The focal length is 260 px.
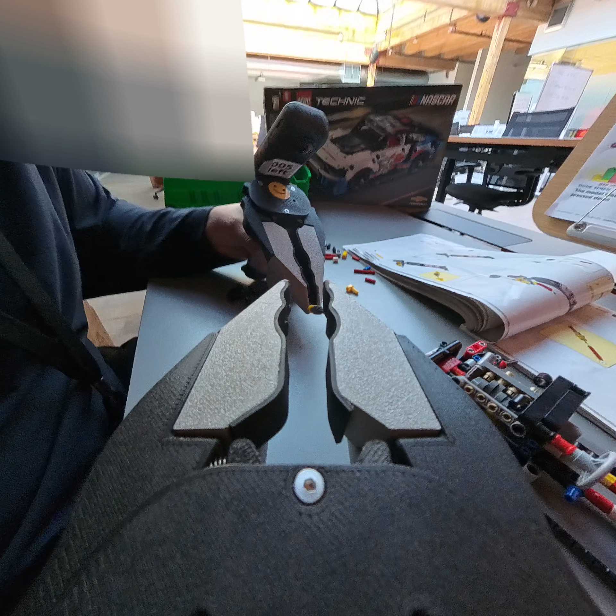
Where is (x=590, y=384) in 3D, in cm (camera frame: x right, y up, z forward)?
(23.6, -6.4, 21.6)

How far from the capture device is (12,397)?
172mm

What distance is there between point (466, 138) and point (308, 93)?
1663mm

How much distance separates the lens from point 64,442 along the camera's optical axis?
0.622ft

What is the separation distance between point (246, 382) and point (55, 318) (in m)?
0.222

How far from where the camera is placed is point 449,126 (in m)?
0.606

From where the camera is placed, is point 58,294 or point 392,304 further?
point 392,304

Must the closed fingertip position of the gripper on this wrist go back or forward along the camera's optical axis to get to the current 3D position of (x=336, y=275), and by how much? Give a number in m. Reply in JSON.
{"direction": "forward", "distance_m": 0.232}

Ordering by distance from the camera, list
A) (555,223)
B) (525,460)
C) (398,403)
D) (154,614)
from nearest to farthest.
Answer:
1. (154,614)
2. (398,403)
3. (525,460)
4. (555,223)

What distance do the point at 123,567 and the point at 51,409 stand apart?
22.5 centimetres

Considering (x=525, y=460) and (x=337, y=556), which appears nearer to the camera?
(x=337, y=556)

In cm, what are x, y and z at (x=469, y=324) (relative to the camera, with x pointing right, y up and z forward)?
(17.0, -1.8, 27.2)

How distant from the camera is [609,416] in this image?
192 millimetres

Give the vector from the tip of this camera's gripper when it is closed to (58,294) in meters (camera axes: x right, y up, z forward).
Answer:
(-0.222, -0.002, 0.077)

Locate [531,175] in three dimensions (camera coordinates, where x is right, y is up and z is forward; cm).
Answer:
(165.6, 97.7, 191.3)

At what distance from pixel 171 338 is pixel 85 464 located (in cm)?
11.6

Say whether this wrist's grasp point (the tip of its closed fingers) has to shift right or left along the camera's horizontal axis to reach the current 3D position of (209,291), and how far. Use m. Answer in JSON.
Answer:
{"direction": "left", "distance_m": 0.130}

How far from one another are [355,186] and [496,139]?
1.447 metres

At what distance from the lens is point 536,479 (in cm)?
16.1

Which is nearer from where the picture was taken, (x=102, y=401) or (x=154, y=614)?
(x=154, y=614)

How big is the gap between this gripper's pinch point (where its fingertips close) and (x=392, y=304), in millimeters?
199

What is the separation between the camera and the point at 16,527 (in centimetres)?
15.2

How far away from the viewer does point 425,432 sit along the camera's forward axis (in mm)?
64

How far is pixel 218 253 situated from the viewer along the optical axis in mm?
365

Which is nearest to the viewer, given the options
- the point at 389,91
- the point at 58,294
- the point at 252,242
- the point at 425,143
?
the point at 58,294

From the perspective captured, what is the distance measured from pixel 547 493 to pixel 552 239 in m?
0.560

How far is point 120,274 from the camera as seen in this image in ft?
1.216
